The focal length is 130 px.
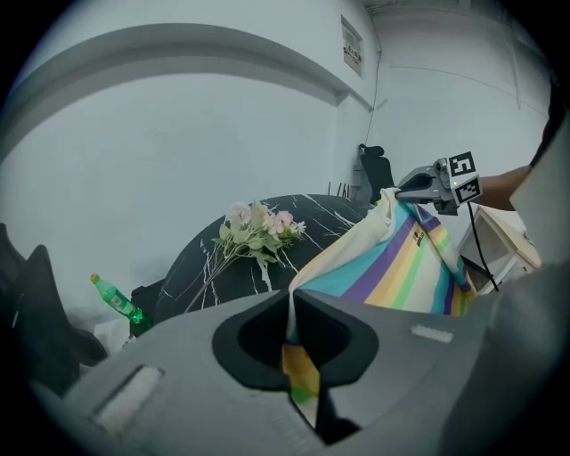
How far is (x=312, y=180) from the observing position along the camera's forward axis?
1169 millimetres

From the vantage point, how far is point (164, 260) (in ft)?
1.85

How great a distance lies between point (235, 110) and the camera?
533 millimetres

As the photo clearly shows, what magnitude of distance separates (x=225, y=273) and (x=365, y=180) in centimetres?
181.3

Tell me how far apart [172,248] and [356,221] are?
877 millimetres

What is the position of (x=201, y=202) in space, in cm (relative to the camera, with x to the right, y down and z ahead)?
(-44.3, -10.8, 62.0)

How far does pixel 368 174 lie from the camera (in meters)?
1.25

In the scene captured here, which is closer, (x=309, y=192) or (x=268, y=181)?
(x=268, y=181)

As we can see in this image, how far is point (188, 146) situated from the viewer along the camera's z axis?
18.54 inches

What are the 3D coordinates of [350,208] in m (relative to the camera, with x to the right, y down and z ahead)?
(0.251, -0.060, 0.510)

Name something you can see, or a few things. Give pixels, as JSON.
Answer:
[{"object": "cloth", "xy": [392, 254]}]

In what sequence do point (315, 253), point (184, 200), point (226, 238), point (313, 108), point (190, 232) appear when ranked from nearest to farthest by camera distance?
point (226, 238)
point (315, 253)
point (184, 200)
point (190, 232)
point (313, 108)

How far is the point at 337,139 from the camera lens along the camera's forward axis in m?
1.13

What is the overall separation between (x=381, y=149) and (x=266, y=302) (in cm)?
191.9

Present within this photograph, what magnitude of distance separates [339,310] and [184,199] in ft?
2.42

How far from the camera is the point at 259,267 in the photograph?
0.892ft

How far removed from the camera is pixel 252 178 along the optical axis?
0.77 metres

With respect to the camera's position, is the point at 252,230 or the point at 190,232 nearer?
the point at 252,230
